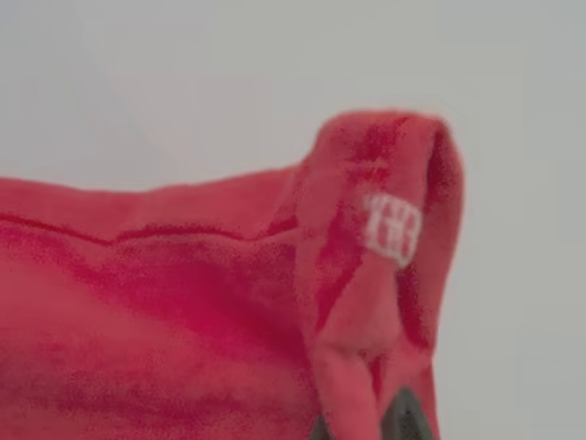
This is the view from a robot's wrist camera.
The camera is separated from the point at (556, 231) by 273 millimeters.
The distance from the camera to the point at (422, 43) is 278 millimeters.
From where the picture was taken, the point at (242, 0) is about 288 millimeters away.
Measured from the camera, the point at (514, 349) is 272 millimeters away.
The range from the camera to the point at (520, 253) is 273 millimeters.
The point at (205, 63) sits 289 millimeters from the camera.
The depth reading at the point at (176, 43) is 291 millimeters.
